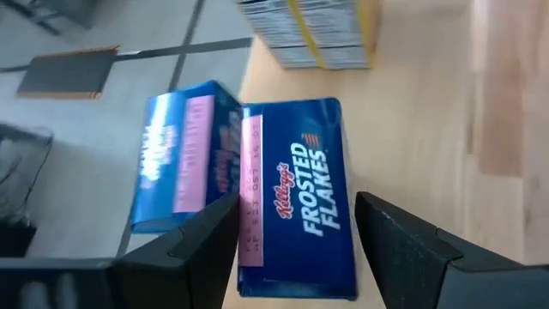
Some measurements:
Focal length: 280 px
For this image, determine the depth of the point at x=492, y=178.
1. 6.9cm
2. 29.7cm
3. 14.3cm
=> 2
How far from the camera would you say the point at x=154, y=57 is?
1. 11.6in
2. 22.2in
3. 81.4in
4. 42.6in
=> 3
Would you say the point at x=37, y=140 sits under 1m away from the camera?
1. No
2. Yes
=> 1
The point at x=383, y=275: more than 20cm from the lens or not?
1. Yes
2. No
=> 2
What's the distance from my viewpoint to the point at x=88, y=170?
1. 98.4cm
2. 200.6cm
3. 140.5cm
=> 2
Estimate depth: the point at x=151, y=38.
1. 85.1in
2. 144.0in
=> 1
